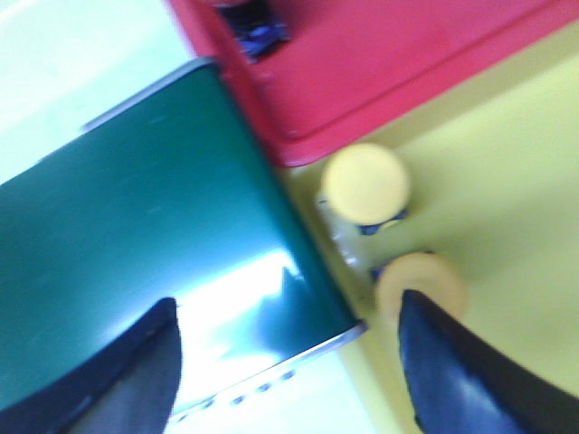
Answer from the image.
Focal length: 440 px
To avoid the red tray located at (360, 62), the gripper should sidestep left.
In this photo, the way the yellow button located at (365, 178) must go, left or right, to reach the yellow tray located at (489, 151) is right.
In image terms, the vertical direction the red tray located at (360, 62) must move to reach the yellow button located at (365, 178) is down.
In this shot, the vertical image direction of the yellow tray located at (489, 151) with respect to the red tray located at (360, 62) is down.
